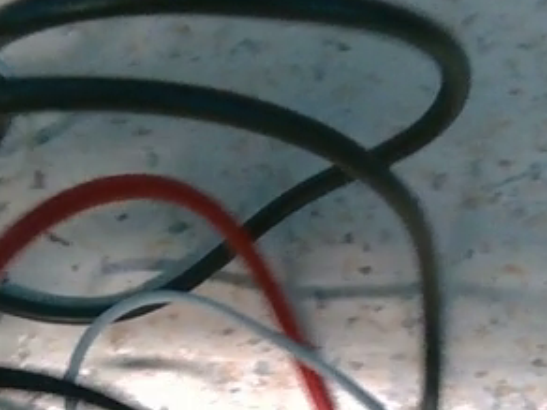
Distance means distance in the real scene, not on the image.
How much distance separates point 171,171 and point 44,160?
2.1 centimetres

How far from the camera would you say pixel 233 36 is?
0.114m

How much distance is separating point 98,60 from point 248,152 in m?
0.027

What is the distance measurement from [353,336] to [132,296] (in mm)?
38

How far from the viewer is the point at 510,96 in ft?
0.359

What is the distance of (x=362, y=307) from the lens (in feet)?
0.390

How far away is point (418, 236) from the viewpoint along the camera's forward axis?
4.53 inches

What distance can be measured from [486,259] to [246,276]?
1.52 inches

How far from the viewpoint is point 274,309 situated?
121 millimetres

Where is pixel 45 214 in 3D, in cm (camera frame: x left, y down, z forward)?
(3.7, 0.2, 12.1)

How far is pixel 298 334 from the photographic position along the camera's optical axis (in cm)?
12.1

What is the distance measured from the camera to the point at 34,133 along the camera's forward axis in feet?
0.400

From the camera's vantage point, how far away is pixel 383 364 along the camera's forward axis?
4.73 inches

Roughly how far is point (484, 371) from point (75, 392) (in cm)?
7.0

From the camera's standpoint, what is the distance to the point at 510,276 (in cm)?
11.4

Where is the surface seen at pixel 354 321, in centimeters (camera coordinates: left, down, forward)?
(-1.3, 1.9, 11.9)

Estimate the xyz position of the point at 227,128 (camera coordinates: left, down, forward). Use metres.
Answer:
(0.007, -0.012, 0.117)

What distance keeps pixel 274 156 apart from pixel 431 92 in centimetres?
2.6
